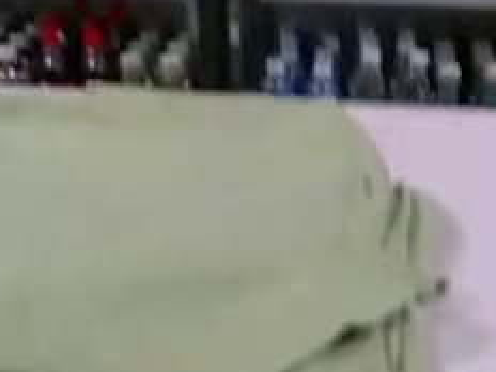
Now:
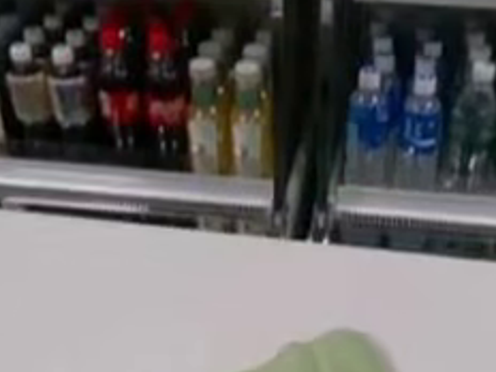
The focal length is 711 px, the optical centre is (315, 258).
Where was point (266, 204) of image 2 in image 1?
hidden
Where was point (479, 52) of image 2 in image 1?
[368, 42]
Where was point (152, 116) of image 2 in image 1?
hidden
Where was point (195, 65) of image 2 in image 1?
[125, 58]
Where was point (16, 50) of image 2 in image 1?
out of view
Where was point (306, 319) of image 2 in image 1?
[183, 123]
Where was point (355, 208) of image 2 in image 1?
hidden
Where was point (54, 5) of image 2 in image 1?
out of view
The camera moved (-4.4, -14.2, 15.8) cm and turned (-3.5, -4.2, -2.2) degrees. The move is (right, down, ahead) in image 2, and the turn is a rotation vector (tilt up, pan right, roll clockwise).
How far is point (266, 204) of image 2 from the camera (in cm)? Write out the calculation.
Same point in image 1: hidden, so can't triangulate
Estimated depth ≈ 108.8 cm
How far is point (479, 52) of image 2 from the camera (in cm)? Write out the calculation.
Same point in image 1: (368, 42)
Lens distortion: small
Corrected for the turn = (368, 42) rotated by (3.5, 4.2, 2.2) degrees = (432, -5)
Parallax in y = -5 − 52 = -57 px
Pixels from centre = -5 − 258 = -263 px
Depth = (focal length × move down − pixels from centre × move ahead) / parallax = (711 × (-14.2) − (-263) × 15.8) / (-57) = (-10096.2 − (-4155.4)) / (-57) = -5940.8 / (-57) = 104.2 cm
